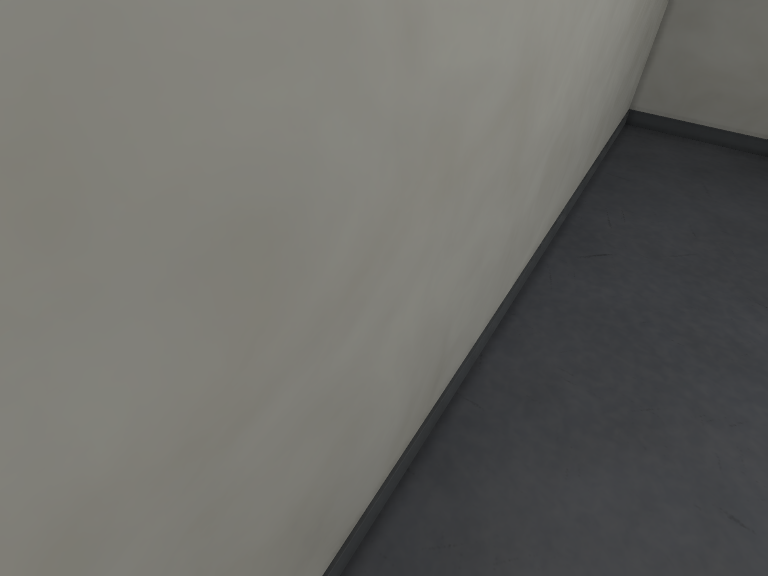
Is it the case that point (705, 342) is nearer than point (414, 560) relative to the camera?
No

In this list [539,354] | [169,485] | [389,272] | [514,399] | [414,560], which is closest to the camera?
[169,485]

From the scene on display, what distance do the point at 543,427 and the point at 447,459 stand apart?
0.328 metres

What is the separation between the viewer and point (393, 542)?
4.005ft

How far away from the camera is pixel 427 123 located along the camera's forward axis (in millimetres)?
667

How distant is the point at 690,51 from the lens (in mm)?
2961

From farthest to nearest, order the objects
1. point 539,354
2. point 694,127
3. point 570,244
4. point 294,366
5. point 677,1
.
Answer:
point 694,127 → point 677,1 → point 570,244 → point 539,354 → point 294,366

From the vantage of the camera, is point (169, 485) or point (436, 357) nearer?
point (169, 485)

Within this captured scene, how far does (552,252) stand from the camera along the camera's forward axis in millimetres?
2184

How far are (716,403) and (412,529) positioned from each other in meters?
1.096

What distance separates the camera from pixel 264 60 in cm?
37.4

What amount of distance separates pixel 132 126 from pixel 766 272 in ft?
8.508

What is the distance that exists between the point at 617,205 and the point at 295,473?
235.1 centimetres

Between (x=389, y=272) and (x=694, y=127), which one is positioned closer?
(x=389, y=272)

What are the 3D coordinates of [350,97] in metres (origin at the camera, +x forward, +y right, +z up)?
(0.489, -0.034, 0.193)

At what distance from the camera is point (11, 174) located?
0.837 feet

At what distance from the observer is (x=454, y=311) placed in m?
1.204

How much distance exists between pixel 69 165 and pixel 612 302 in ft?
6.551

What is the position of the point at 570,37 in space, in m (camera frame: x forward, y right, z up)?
(1.173, 0.452, 0.607)

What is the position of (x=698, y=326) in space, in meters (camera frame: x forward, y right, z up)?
(1.855, 1.205, -0.148)

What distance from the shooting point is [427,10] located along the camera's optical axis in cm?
55.5

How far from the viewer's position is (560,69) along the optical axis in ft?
3.963

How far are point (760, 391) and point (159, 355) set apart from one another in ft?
6.315
